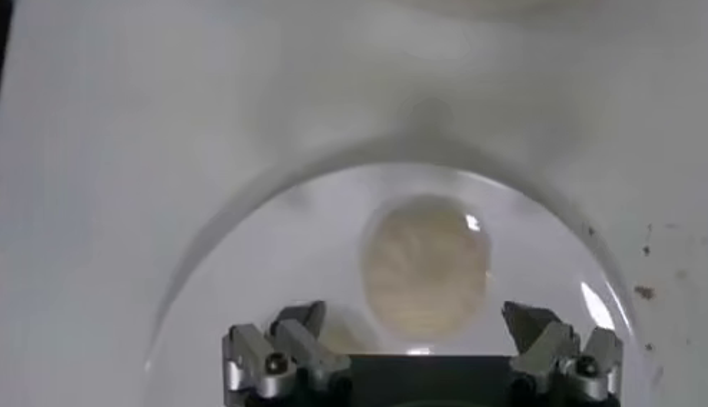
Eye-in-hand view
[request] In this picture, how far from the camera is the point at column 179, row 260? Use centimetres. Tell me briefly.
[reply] From the viewpoint of this photo, the point at column 179, row 260 is 31 cm away.
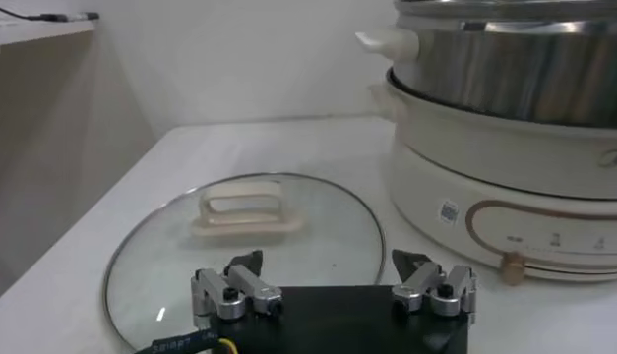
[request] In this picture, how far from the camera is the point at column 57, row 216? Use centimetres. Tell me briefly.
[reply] From the viewpoint of this photo, the point at column 57, row 216 is 79 cm away.
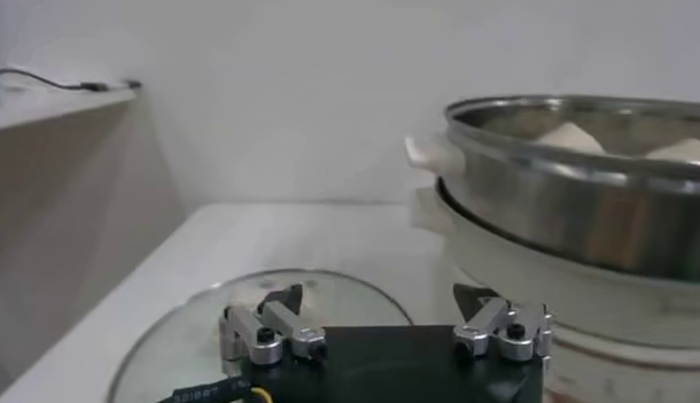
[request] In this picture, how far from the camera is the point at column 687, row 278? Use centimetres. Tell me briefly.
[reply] From the viewpoint of this photo, the point at column 687, row 278 is 22 cm away.
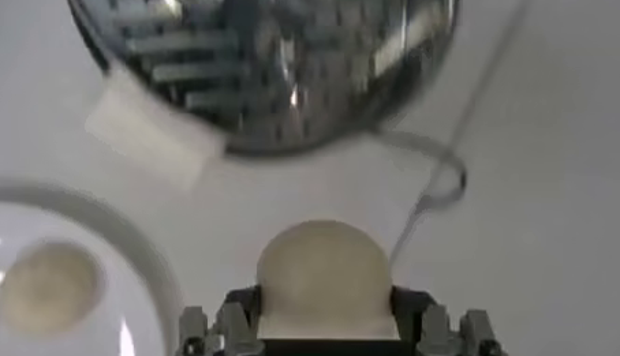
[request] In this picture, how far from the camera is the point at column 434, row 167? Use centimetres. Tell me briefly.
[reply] From the viewpoint of this photo, the point at column 434, row 167 is 60 cm away.
